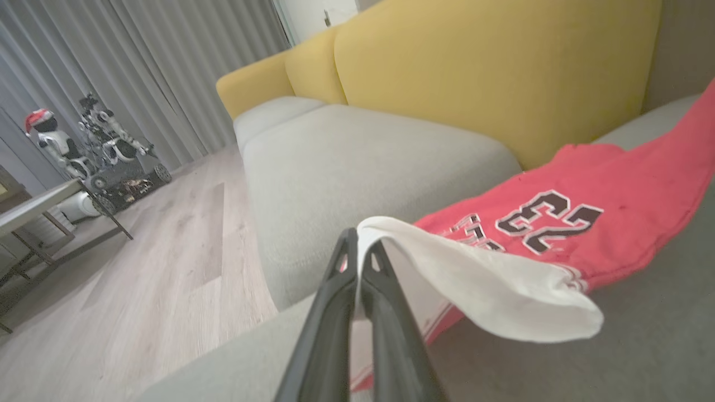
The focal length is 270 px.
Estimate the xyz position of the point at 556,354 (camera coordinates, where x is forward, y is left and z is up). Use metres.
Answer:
(0.188, -0.140, -0.100)

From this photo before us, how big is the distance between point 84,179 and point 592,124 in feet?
11.643

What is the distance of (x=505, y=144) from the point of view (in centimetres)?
61.8

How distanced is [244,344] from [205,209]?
1.654m

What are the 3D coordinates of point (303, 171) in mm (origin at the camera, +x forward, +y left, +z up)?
(687, 138, 106)

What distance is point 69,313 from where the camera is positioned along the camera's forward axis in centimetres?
120.5

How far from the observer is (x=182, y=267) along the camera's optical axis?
121.9 centimetres

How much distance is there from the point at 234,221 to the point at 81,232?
1906mm

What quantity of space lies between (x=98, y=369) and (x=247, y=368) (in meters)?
1.007

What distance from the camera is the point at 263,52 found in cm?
299.3

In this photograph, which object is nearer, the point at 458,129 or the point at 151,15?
the point at 458,129

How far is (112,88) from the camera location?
259.0 cm

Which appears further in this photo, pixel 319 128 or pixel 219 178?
pixel 219 178

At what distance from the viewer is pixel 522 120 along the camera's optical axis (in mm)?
558

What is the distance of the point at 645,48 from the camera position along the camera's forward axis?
49.3 centimetres

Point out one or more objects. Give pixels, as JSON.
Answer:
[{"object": "red garment", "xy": [586, 223]}]

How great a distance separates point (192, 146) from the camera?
3066mm

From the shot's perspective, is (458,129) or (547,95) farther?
(458,129)
